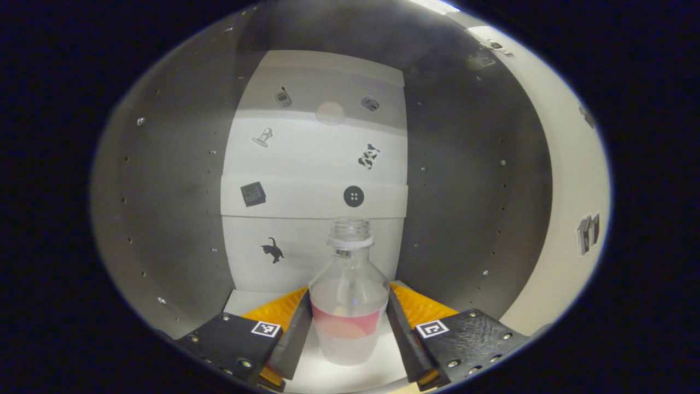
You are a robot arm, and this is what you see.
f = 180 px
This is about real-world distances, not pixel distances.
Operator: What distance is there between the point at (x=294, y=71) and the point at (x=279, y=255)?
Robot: 44.4 centimeters
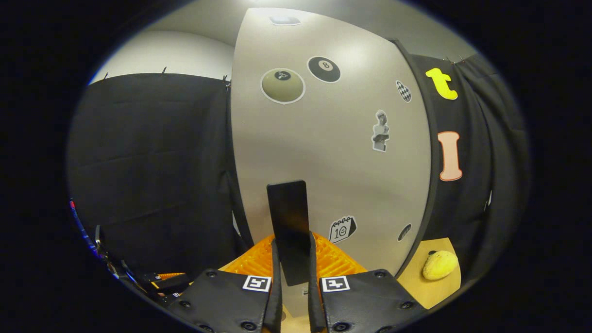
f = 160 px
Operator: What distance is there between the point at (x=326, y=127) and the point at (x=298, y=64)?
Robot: 10.0 centimeters
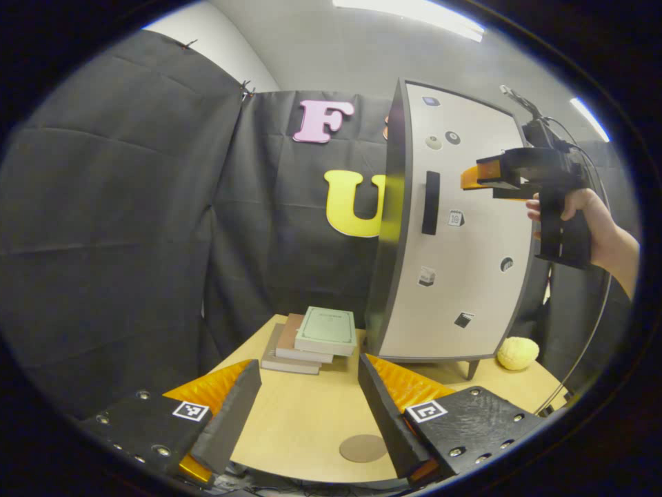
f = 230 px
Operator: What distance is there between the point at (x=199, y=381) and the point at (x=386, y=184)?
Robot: 79.7 centimeters
